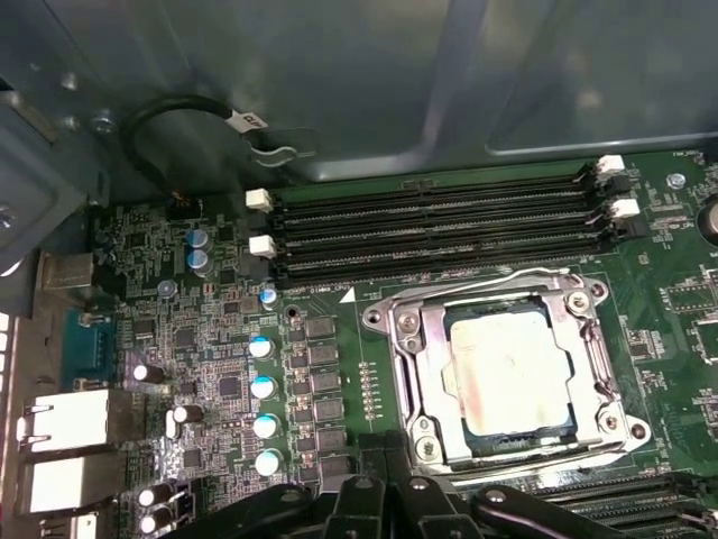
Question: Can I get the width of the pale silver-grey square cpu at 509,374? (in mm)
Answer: Best guess: 45 millimeters.

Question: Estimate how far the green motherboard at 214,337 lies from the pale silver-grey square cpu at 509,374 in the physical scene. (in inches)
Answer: Around 4.5 inches.

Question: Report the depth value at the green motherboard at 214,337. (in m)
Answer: The depth is 0.175 meters.

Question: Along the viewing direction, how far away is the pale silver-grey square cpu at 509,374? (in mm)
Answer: The pale silver-grey square cpu at 509,374 sits about 166 millimeters away.

